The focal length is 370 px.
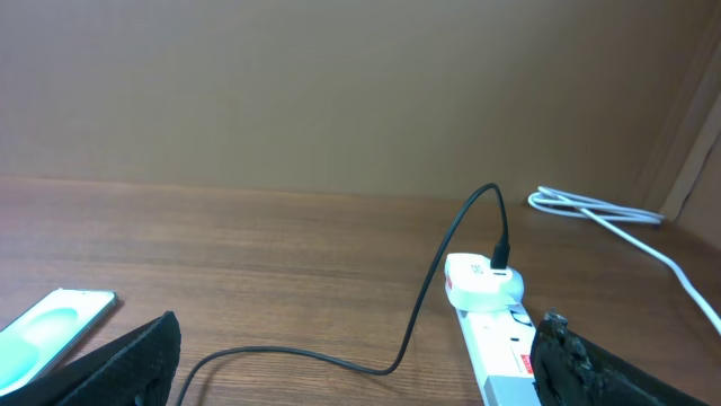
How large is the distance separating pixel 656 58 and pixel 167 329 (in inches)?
28.62

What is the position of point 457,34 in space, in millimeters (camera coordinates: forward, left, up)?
(538, -150, 248)

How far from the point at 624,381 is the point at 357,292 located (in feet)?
1.14

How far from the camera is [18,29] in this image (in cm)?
53.5

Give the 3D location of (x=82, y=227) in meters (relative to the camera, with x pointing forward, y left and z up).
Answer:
(0.495, 0.375, -0.034)

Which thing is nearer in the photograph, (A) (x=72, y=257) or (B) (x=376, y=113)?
(A) (x=72, y=257)

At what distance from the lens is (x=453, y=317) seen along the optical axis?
14.73 inches

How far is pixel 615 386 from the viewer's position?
0.07 m

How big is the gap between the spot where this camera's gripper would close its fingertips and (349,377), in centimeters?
23.5

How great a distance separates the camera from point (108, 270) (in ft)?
1.35

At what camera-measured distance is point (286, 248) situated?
0.47 meters

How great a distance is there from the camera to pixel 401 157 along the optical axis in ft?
2.04

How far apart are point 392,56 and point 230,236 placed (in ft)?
1.16

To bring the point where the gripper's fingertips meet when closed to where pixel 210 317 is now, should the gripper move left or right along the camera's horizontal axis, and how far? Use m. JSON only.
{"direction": "left", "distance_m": 0.143}

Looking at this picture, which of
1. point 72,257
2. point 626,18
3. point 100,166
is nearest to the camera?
point 72,257

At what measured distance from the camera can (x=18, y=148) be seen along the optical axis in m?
0.61

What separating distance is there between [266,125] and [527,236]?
44.3cm

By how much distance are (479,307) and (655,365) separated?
0.17 metres

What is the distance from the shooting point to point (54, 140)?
609 mm

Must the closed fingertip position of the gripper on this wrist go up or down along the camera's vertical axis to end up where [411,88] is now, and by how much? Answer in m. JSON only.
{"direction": "up", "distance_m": 0.213}

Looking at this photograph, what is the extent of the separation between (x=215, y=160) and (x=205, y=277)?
27.4 cm

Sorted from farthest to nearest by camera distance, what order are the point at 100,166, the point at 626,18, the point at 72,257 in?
the point at 100,166 → the point at 626,18 → the point at 72,257

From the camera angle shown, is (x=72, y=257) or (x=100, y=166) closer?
(x=72, y=257)

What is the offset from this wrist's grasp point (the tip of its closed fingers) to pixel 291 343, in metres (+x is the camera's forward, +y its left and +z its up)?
(0.237, 0.059, -0.093)

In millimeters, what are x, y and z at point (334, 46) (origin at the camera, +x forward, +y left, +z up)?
(544, 34, 232)

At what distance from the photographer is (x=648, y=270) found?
0.48 meters
